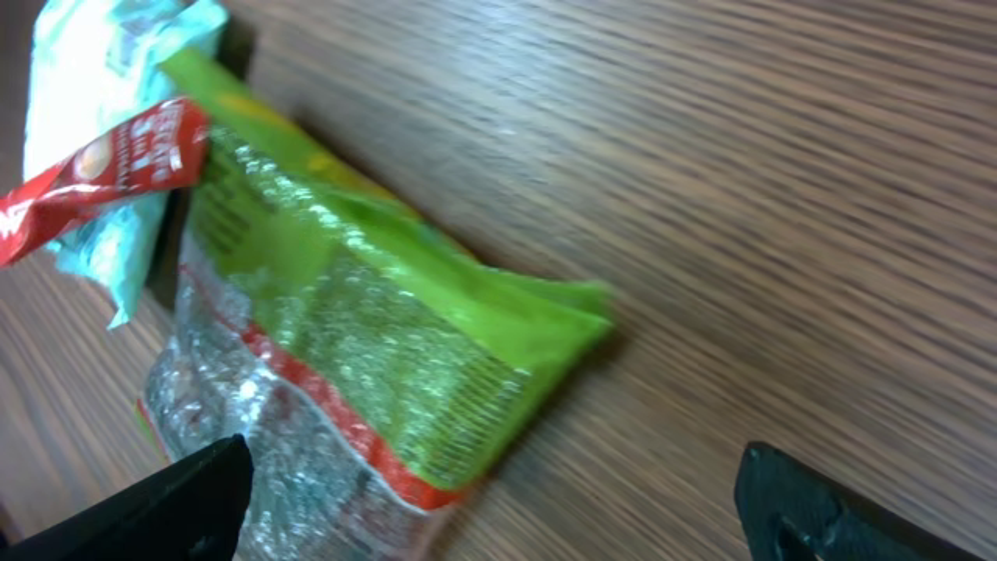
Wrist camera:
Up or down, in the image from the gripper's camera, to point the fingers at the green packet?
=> up
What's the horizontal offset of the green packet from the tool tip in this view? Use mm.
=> 12 mm left
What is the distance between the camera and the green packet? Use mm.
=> 116 mm
